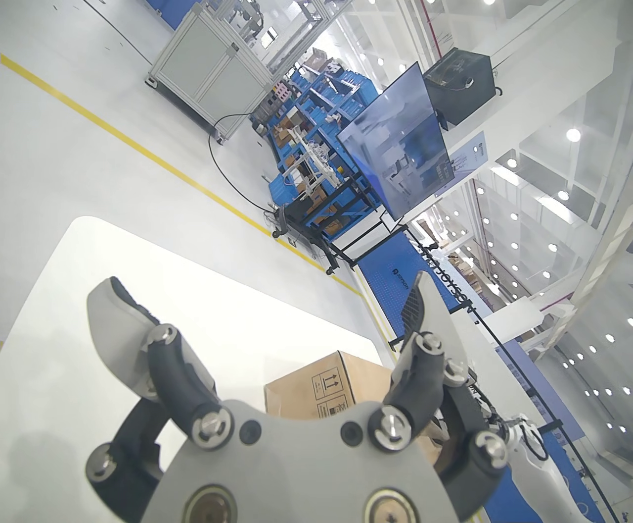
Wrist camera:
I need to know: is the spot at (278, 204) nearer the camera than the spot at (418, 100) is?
No.
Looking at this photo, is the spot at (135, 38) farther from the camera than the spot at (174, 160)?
Yes.
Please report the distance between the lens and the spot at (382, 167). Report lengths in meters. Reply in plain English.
That's 2.27 metres.
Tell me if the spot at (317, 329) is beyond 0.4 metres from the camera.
Yes.
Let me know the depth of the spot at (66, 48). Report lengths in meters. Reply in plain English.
The camera is 1.48 metres from the spot at (66, 48).
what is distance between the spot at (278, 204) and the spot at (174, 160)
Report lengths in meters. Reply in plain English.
The distance is about 1.39 metres.
